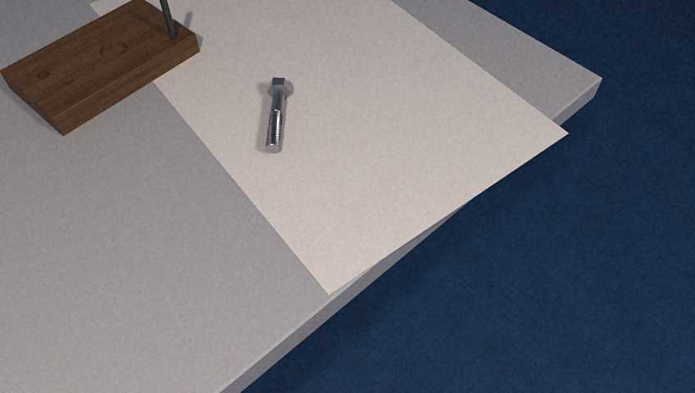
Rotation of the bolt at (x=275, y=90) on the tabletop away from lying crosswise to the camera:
89 deg
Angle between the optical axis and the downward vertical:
37 deg
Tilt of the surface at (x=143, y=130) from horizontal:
0 deg
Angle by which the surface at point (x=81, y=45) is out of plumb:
90 deg
